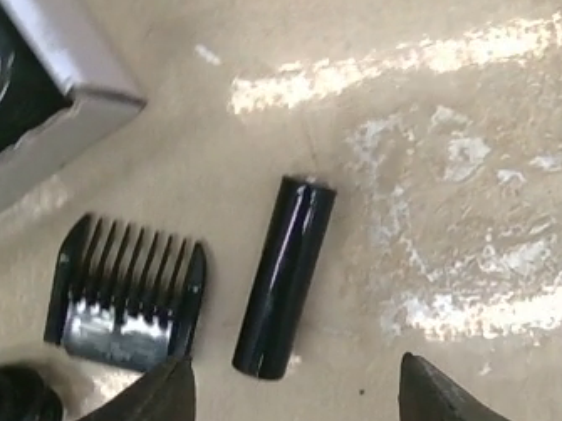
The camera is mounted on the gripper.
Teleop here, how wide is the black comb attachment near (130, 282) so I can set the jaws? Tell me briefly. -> 48mm
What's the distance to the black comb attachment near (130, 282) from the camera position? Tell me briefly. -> I'd say 217mm.
